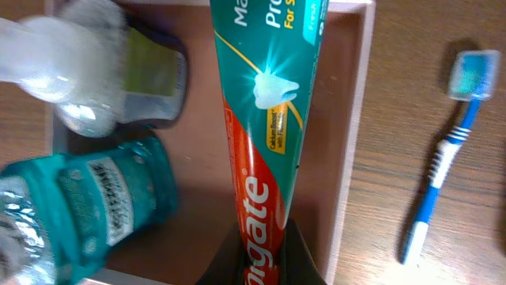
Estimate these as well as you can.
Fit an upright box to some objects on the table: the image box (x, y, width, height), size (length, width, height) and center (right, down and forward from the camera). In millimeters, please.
- blue and white toothbrush: [402, 51, 98, 214]; [176, 25, 16]; [152, 18, 207] mm

